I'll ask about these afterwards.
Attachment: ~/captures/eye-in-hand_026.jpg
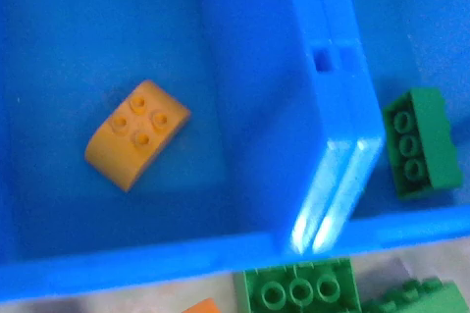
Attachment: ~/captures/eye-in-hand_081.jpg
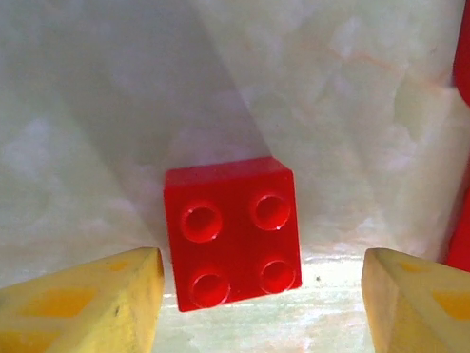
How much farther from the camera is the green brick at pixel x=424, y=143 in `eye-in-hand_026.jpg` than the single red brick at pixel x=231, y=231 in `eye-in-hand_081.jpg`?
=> 13.5 centimetres
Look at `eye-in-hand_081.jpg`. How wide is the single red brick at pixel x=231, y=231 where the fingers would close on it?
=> 3.1 centimetres
